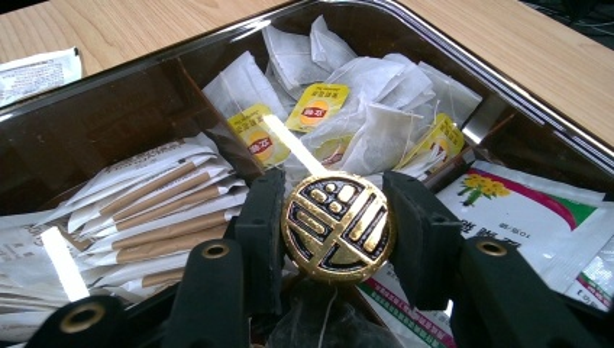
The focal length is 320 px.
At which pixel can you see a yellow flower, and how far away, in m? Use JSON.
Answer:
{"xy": [484, 183], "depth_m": 0.157}

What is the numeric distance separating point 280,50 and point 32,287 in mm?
151

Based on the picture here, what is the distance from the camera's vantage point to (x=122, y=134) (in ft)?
0.555

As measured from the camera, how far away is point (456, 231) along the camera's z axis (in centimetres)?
7.0

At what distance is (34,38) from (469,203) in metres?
0.333

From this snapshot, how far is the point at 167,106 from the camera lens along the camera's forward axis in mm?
174

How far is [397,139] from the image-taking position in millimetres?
153

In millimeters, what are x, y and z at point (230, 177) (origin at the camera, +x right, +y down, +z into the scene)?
(-35, 2, 146)

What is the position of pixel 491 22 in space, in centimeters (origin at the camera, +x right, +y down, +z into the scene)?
(17.2, -14.0, 29.0)

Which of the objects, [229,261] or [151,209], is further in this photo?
[151,209]

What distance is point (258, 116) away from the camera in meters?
0.162

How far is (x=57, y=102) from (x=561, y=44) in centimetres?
37.3

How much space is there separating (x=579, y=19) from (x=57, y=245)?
1927 millimetres

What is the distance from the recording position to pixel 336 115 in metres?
0.148

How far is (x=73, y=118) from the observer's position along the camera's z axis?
0.147 meters

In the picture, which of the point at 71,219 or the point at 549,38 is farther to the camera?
the point at 549,38

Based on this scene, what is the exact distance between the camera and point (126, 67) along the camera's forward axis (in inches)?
5.83
